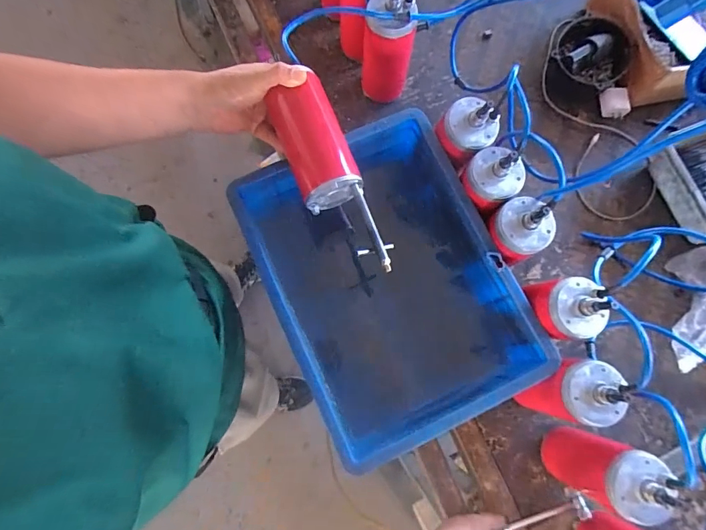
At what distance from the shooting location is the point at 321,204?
1.684 ft

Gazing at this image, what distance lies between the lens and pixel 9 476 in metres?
0.204

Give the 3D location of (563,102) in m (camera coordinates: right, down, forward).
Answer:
(0.378, -0.290, 0.731)

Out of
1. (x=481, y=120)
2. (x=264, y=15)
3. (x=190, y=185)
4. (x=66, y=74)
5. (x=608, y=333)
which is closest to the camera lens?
(x=66, y=74)

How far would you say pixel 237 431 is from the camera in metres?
0.596

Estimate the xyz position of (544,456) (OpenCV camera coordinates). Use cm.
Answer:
(28.1, 28.0, 60.0)

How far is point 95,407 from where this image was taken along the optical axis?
25.4cm

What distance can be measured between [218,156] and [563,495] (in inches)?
54.80

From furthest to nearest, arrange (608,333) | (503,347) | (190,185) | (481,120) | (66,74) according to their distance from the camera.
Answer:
(190,185) > (608,333) > (503,347) > (481,120) > (66,74)

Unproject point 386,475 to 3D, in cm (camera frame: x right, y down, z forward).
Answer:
(10.3, 65.5, 127.2)

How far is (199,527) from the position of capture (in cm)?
124.2

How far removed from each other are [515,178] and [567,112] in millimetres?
320

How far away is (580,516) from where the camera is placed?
57.0 cm

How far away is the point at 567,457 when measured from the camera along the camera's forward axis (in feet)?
1.806

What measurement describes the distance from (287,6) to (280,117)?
39.5cm

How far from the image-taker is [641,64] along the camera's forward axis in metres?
0.688

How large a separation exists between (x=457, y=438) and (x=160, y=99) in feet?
2.000

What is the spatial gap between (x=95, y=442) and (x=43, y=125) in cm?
35.9

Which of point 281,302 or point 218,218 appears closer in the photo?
point 281,302

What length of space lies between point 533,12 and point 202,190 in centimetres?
116.8

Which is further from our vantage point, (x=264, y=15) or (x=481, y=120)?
(x=264, y=15)

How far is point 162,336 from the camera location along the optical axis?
0.356 meters
